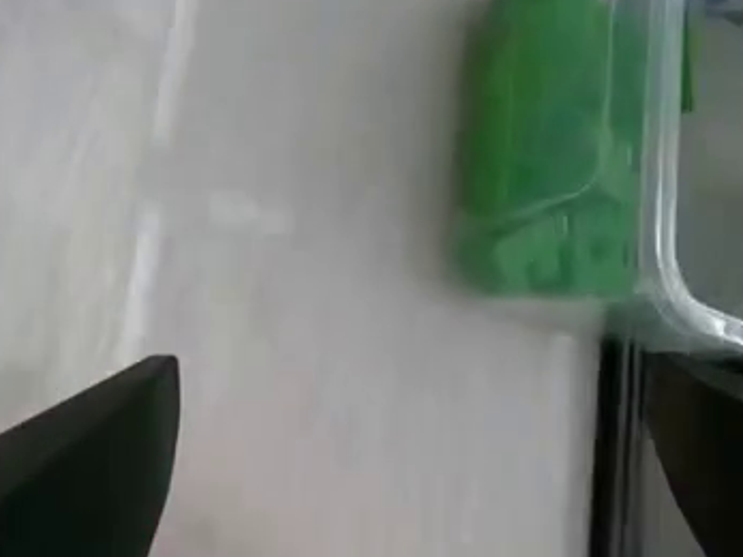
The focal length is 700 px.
Tell me the along-axis distance from the gripper's tips to the green tub at <553, 159>.

26.4 centimetres.

Where's the green tub at <553, 159> relative to the claw, left or right?

Right.

